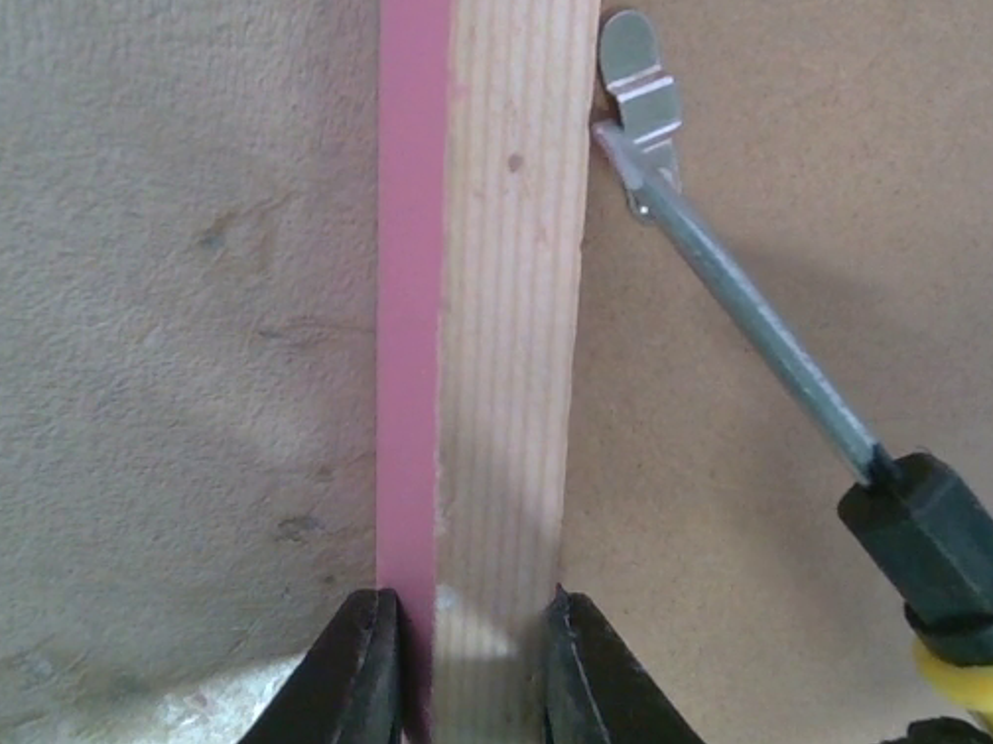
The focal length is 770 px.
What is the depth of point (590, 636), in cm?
7.7
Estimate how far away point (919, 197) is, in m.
0.114
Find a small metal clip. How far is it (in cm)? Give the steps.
Position in the image: (631, 71)
Opposite edges: (612, 16), (681, 186)
Size in the image = √((681 - 612)² + (186 - 16)²) = 183 px
True size ≈ 2.2 cm
Distance from the camera = focal length × true size / size in the image = 770 × 2.2 / 183 = 9.3 cm
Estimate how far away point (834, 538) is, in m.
0.126
